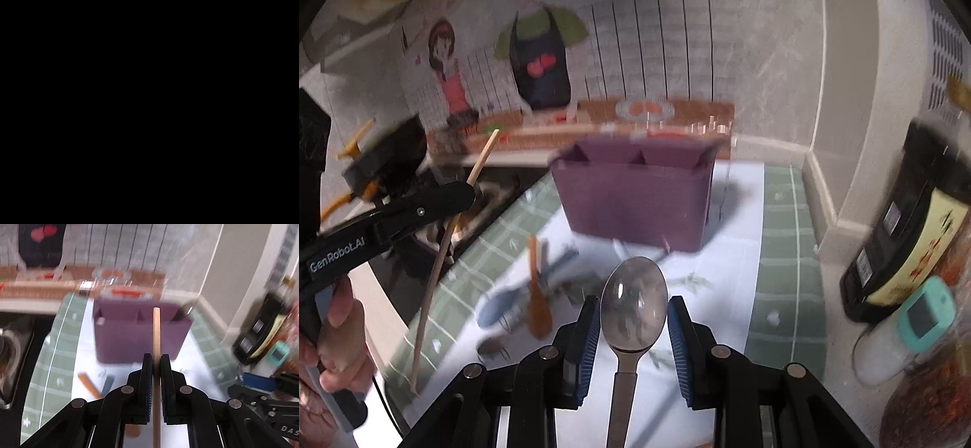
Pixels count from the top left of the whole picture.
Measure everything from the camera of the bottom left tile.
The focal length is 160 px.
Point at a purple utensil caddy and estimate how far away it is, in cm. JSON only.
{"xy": [139, 340], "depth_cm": 28.7}
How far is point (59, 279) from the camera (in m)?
0.416
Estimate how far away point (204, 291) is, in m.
0.549
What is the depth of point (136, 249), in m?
0.430
